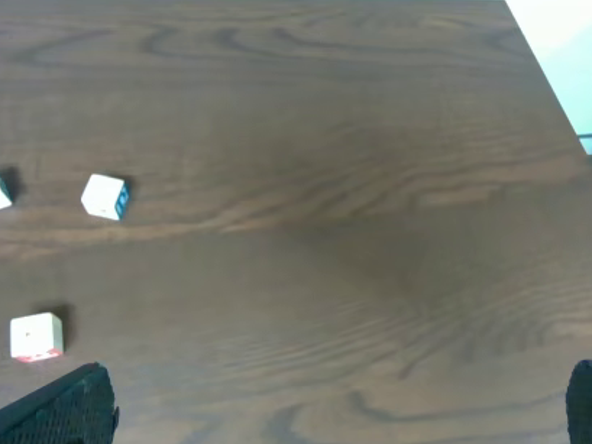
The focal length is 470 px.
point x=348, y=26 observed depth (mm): 648
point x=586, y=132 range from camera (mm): 1235
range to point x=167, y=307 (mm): 448
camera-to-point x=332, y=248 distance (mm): 496
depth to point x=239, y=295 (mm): 461
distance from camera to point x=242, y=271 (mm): 472
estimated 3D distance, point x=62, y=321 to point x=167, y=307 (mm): 89
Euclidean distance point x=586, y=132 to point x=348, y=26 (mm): 938
